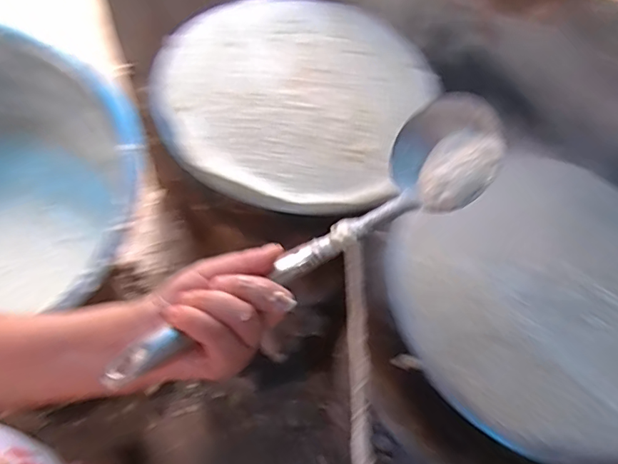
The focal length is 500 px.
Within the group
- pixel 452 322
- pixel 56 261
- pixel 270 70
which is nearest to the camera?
pixel 452 322

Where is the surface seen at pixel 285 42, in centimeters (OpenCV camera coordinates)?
(-3.3, -27.0, 71.1)

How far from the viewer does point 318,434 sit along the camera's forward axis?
51.00 inches

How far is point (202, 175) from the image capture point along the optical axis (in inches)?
23.32

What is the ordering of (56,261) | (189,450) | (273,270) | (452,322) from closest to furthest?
(273,270) → (452,322) → (56,261) → (189,450)

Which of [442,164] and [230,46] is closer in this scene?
[442,164]

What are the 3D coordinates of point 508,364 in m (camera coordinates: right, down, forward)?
(0.208, 0.138, 0.510)

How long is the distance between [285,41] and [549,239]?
0.444 meters

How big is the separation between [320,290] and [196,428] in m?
0.669

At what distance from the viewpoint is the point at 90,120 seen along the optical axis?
842mm

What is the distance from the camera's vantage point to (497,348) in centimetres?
51.8

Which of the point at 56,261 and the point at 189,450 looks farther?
the point at 189,450

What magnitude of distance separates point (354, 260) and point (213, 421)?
957 millimetres

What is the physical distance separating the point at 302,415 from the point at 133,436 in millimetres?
440

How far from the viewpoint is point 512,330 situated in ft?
1.730

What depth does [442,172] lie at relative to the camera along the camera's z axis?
0.402 meters

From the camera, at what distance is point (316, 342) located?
1.348 meters

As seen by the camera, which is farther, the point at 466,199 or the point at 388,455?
the point at 388,455

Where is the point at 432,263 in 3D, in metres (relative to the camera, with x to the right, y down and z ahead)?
(0.141, 0.036, 0.560)

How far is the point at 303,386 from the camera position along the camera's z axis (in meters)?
1.334

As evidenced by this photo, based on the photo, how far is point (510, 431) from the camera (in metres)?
0.489

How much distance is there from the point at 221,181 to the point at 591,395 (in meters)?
0.466

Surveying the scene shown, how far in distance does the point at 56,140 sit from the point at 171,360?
0.740 m
